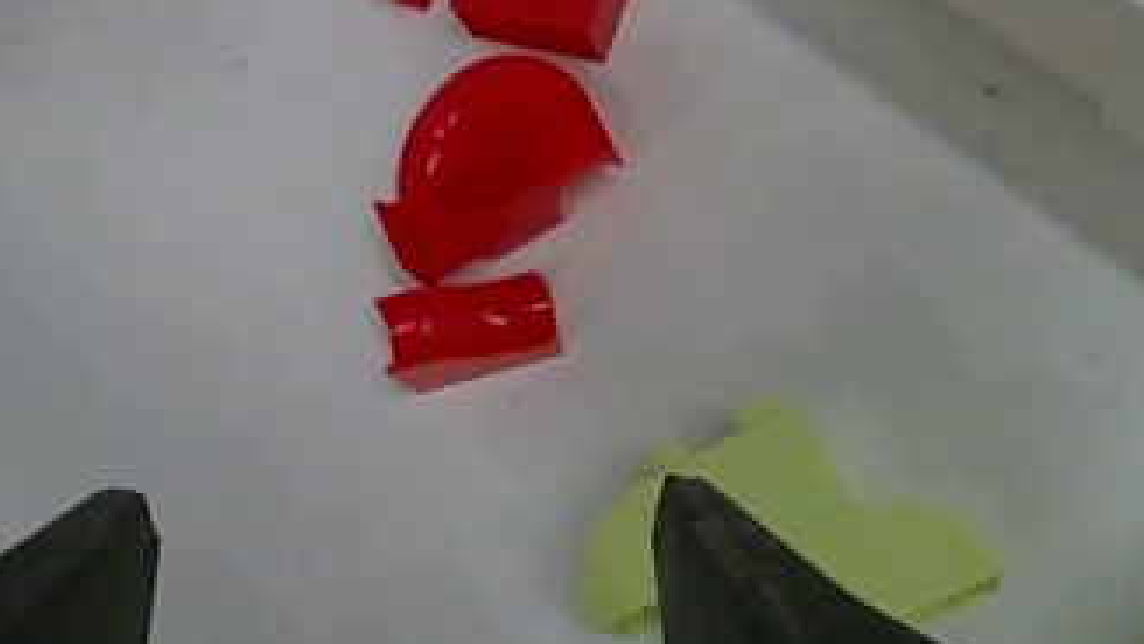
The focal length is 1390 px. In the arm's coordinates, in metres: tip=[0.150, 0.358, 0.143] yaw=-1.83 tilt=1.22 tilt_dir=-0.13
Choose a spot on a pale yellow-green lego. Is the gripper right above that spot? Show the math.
Pale yellow-green lego: pixel (907, 561)
Spot straight below the gripper: (642, 634)
Offset right in the image ≈ 0.049 m
Offset up in the image ≈ 0.008 m
Image right, in the arm's axes = (cos(yaw), sin(yaw)) = (cos(-1.83), sin(-1.83)) = (-0.256, -0.967)
Image up, in the arm's axes = (-sin(yaw), cos(yaw)) = (0.967, -0.256)
Move = offset right × image right + offset up × image up = 0.049 × (-0.256, -0.967) + 0.008 × (0.967, -0.256) = (-0.005, -0.049) m
Target = tip + move = (0.150, 0.358) + (-0.005, -0.049) = (0.145, 0.309) m
Length of the move = √((-0.005)² + (-0.049)²) = 0.049 m
Lined up (within 0.02 m)? 0.049 ≥ 0.02, so no
